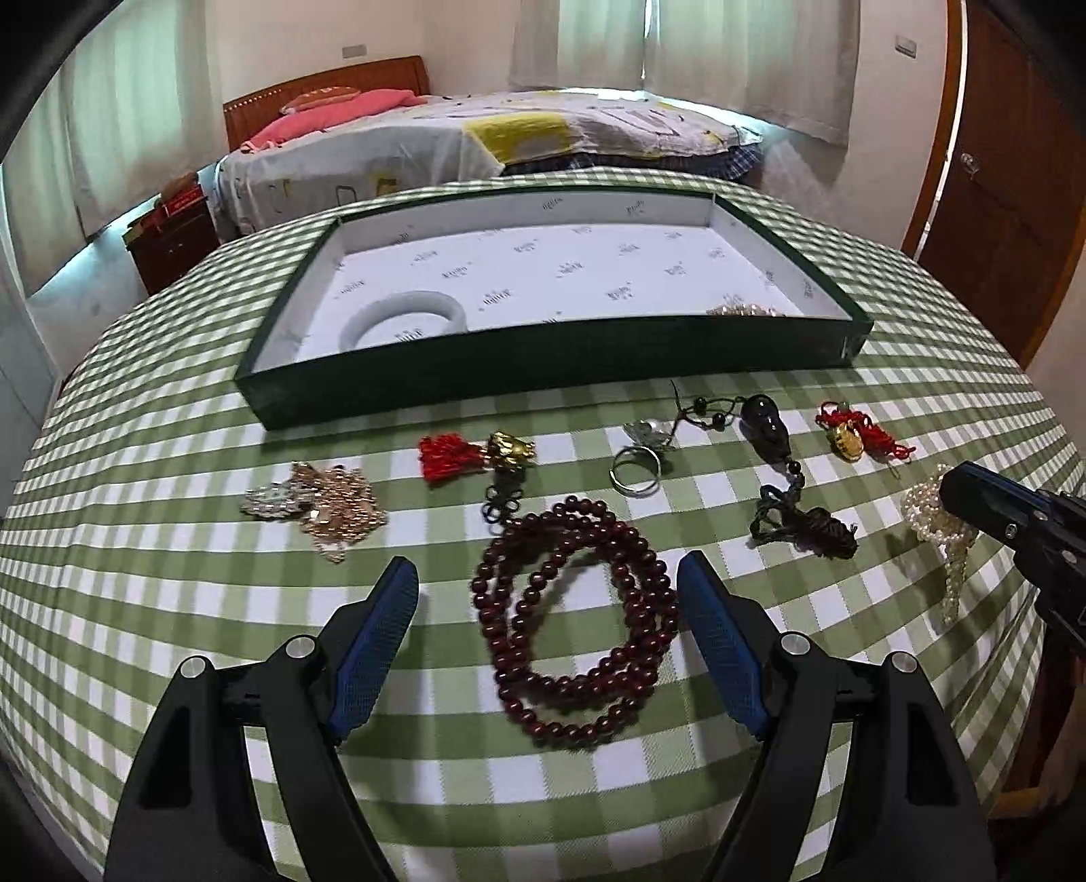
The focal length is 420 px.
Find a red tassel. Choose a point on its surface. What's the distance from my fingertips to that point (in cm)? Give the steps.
Where the fingertips would meet: at (547, 562), depth ≈ 13.1 cm
Red tassel: at (446, 457), depth ≈ 15.1 cm
Forward = object depth - fingertip depth = 15.1 - 13.1 = 2.0 cm
Right of the fingertips ≈ -3.7 cm
Down from the fingertips ≈ -3.3 cm
Straight-line distance = √(forward² + right² + down²) = √(2.0² + (-3.7)² + (-3.3)²) = 5.3 cm
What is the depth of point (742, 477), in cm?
15.5
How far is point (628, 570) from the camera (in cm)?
12.7
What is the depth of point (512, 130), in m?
0.510
